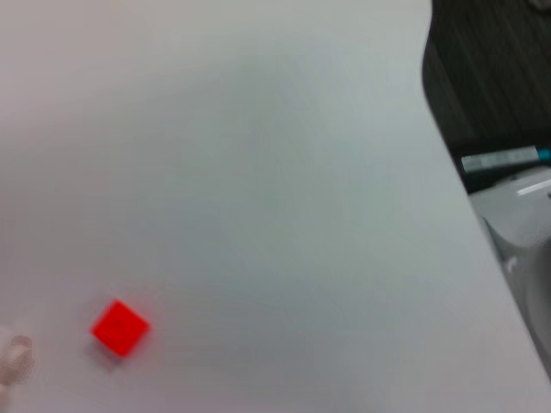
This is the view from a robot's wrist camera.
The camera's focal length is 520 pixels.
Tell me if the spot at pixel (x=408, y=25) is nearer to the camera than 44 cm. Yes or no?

Yes.

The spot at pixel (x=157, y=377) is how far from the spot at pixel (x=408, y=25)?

19.0 cm.

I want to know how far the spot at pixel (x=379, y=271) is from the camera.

21.4 cm.

